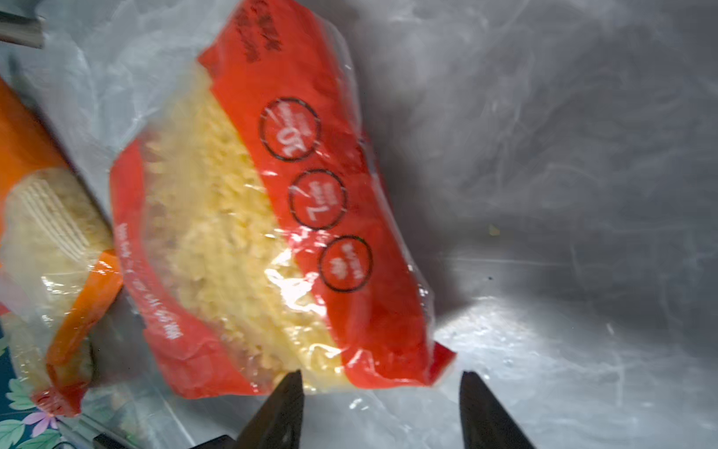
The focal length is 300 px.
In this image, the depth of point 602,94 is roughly 9.1cm.
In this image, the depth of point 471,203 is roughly 12.0cm.
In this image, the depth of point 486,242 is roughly 12.0cm.
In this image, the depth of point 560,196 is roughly 10.3cm.
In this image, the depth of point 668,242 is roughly 8.9cm.
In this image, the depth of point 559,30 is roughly 9.4cm.
